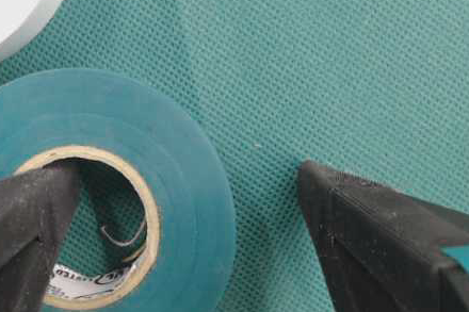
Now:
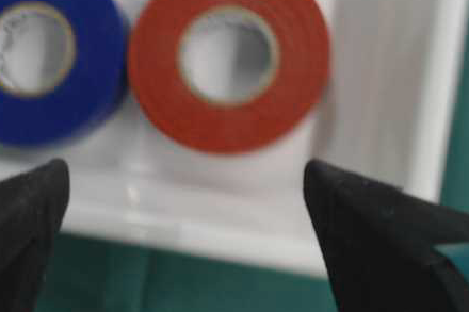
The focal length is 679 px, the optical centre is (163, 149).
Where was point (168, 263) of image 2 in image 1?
out of view
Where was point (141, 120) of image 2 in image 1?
out of view
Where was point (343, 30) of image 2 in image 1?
out of view
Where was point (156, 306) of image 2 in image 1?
out of view
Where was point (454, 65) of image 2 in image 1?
out of view
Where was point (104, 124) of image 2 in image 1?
out of view
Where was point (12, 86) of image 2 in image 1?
out of view
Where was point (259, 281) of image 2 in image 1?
out of view
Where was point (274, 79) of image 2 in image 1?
out of view
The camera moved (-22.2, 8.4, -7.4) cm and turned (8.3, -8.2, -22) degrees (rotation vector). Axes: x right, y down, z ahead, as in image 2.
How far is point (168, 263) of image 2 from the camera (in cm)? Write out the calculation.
Match in image 1: out of view, so can't triangulate
Estimated depth ≈ 26.3 cm
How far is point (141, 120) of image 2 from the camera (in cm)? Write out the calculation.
Match in image 1: out of view, so can't triangulate
Estimated depth ≈ 26.6 cm
